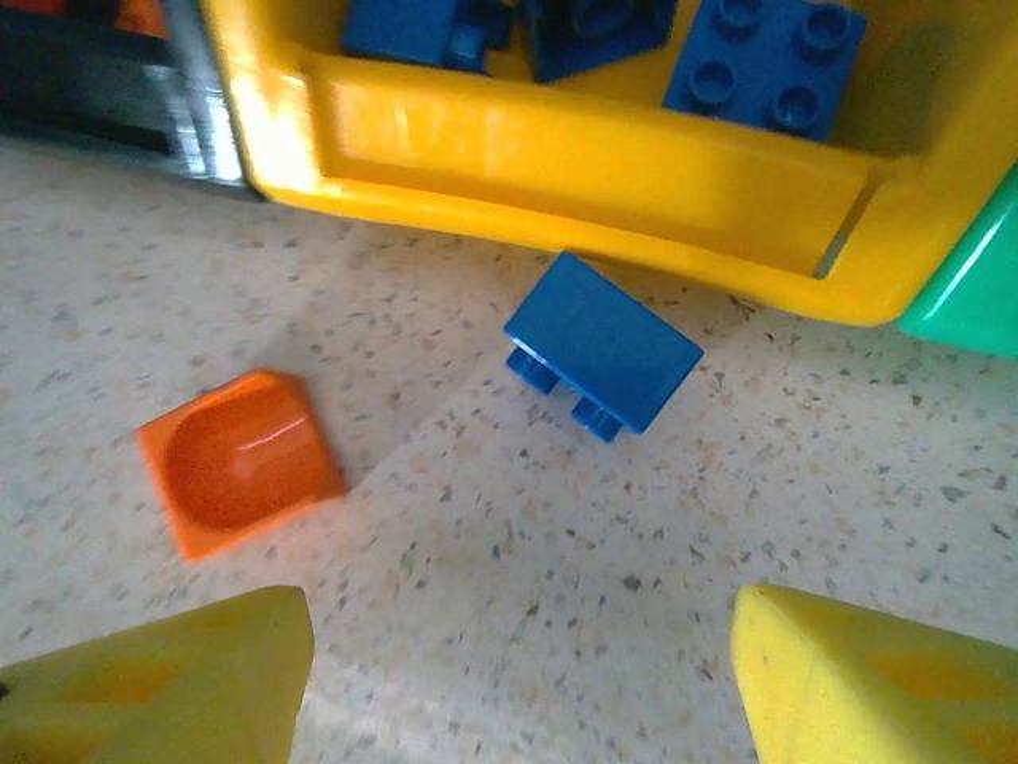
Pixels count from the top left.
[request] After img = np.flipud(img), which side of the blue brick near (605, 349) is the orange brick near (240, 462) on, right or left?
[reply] left
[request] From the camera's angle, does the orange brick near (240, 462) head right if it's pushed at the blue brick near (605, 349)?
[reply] yes
